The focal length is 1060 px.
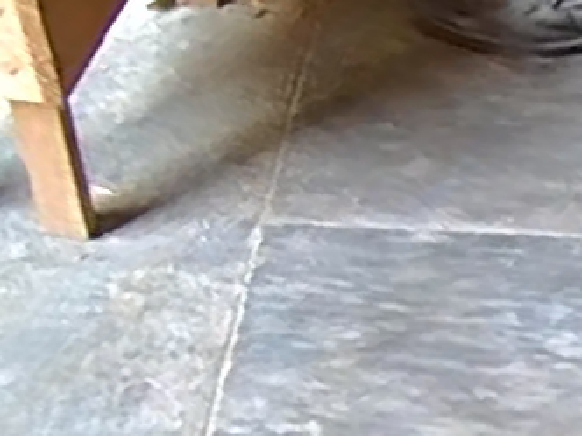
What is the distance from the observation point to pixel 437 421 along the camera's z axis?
0.64 m

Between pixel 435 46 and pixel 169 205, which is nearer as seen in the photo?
pixel 169 205

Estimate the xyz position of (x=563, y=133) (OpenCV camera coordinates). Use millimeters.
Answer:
(211, -65, 808)

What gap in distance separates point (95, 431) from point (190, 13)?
440 millimetres

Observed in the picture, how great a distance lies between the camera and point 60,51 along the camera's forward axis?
0.65 metres

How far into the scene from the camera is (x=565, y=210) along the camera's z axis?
74.3cm

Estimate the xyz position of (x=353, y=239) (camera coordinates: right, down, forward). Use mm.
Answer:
(44, 15, 744)

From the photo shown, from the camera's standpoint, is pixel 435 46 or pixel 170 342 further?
pixel 435 46

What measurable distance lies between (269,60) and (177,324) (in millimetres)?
288

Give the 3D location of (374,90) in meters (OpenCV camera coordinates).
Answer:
(0.068, -0.105, 0.859)

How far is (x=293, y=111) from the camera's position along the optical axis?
853 mm

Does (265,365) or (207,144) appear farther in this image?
(207,144)

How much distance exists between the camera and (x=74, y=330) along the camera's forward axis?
723mm

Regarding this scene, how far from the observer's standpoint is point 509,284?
0.70m

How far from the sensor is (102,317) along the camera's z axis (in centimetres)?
72.6

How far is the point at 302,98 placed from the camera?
0.86 meters

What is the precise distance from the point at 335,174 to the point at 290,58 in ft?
0.51

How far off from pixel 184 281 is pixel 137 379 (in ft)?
0.27

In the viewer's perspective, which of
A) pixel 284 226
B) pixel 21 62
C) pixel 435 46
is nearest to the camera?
pixel 21 62

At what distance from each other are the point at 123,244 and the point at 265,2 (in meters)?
0.29

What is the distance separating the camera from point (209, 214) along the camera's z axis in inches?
30.55

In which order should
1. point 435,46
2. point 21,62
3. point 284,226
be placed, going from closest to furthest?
point 21,62 → point 284,226 → point 435,46

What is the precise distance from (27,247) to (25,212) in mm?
34
